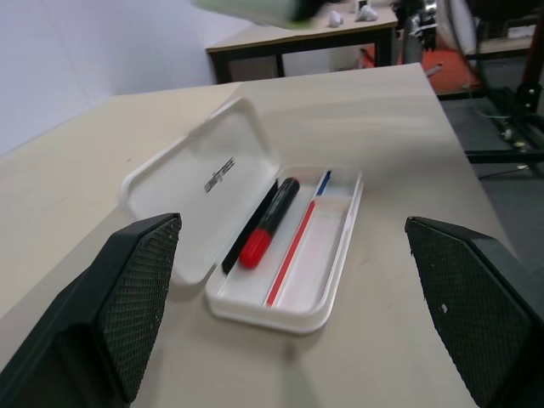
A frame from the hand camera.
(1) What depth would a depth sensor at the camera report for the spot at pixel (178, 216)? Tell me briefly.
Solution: Maybe 10.2cm.
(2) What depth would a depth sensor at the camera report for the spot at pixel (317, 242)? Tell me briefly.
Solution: Maybe 27.4cm.
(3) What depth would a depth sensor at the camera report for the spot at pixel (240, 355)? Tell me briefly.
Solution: Maybe 19.8cm.
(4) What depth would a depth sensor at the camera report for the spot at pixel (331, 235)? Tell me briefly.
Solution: Maybe 28.0cm.
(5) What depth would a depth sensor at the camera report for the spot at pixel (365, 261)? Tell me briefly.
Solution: Maybe 24.8cm.
